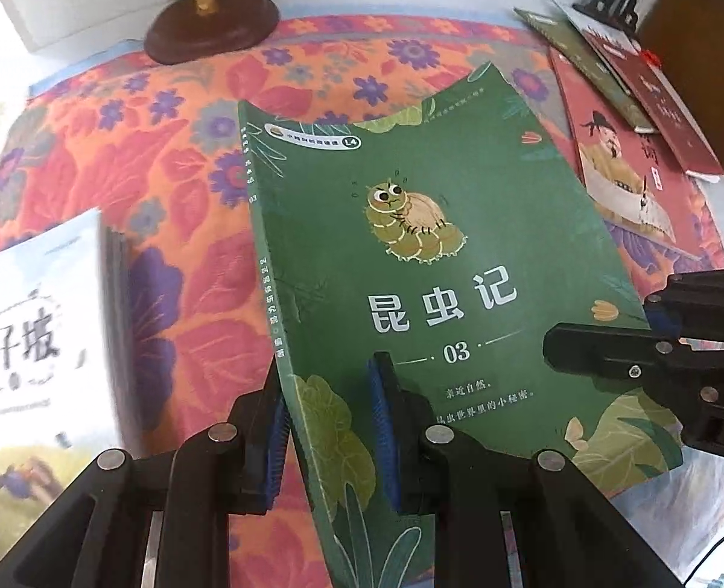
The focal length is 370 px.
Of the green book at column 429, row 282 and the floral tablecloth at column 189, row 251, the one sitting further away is the floral tablecloth.
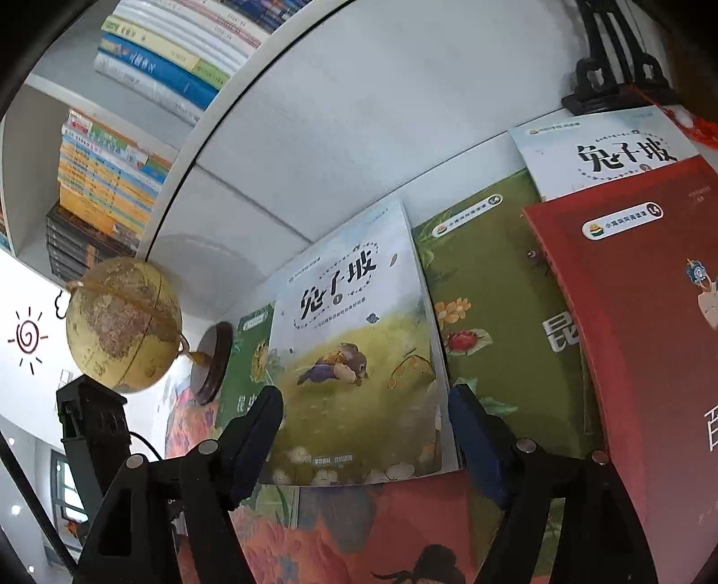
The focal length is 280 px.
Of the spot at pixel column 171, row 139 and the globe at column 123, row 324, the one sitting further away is the globe at column 123, row 324.
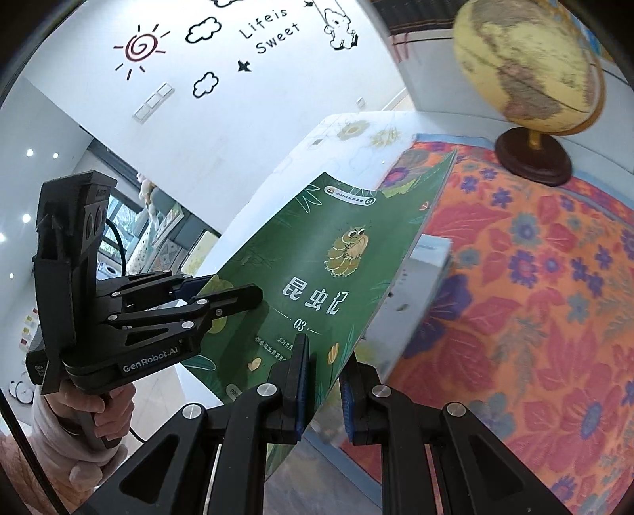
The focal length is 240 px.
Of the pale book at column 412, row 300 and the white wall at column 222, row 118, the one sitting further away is the white wall.
